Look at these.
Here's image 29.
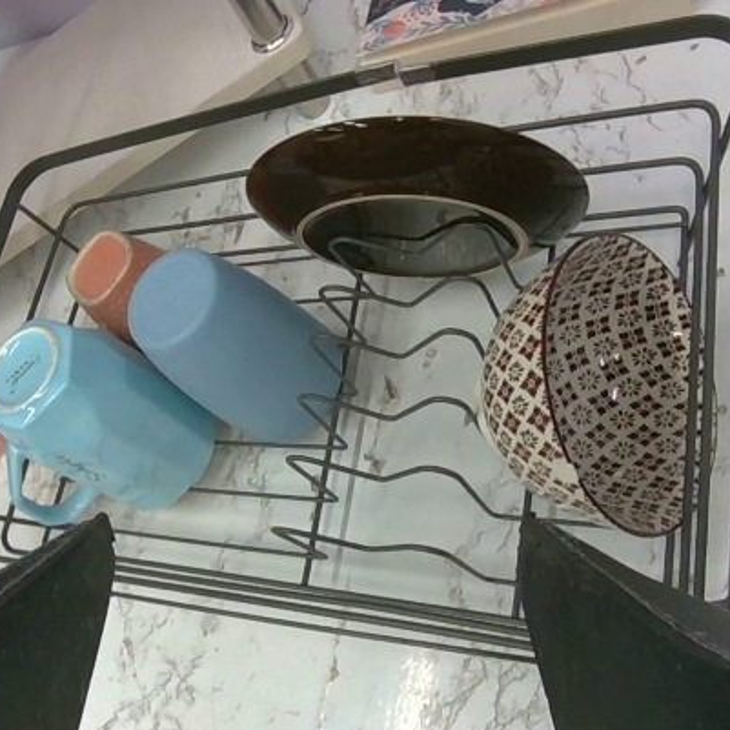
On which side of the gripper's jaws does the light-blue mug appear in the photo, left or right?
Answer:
left
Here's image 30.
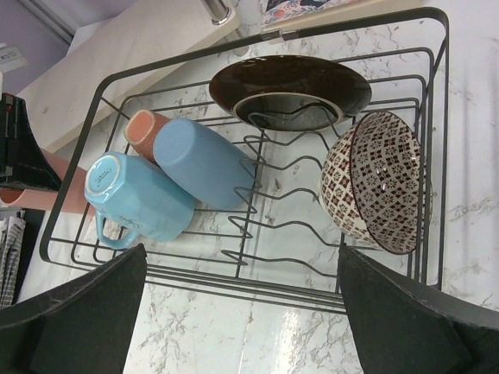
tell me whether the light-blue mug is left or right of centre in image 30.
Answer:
left
